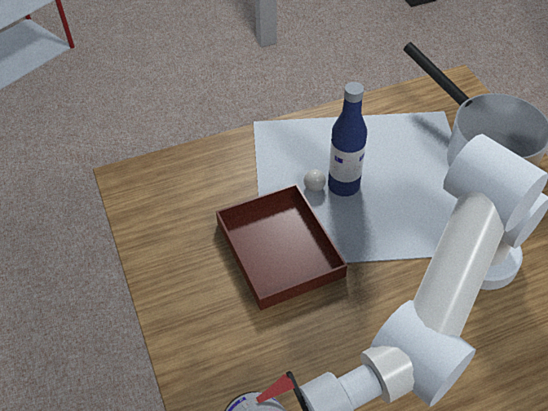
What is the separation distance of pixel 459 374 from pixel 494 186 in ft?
0.808

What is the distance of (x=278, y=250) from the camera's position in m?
1.108

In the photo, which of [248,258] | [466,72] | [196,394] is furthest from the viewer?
[466,72]

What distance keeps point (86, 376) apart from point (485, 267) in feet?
4.418

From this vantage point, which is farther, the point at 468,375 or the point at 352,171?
the point at 352,171

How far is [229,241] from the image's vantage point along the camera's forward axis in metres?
1.096

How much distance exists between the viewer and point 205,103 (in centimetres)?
254.0

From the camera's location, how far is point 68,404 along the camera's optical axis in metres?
1.785

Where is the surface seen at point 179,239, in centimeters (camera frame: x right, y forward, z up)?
(-16.3, 113.3, -5.8)

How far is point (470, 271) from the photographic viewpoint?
0.811 metres

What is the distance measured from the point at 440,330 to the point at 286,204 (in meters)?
0.443

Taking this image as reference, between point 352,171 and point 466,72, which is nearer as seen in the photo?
point 352,171

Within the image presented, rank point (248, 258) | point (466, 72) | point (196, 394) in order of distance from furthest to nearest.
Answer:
point (466, 72) → point (248, 258) → point (196, 394)

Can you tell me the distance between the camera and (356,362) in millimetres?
984

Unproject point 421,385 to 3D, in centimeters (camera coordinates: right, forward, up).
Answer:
(17.9, 78.8, -21.8)

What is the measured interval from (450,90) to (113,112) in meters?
1.607

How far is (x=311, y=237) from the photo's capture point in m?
1.124

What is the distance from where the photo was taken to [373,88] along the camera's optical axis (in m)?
2.584

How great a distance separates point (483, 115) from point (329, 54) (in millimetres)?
1548

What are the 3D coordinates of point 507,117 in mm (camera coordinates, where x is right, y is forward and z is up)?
(450, 1247, 169)

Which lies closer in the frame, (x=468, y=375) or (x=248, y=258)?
(x=468, y=375)

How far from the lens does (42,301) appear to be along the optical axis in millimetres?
1990

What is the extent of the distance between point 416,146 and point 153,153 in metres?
0.508
